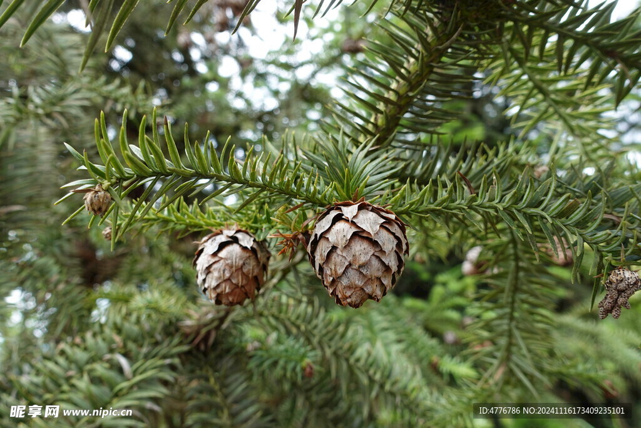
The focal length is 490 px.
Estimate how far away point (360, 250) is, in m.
0.16
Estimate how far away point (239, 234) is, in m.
0.19
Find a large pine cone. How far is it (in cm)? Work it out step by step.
Pixel: (358, 251)
Edges: (354, 306), (361, 202)
Span in the image = sqrt((361 - 354)**2 + (306 - 202)**2) = 104 px
Actual span ~ 3.4 cm
Distance = focal length * actual span / span in the image = 490 * 3.4 / 104 = 16.0 cm
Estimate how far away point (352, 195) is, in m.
0.18
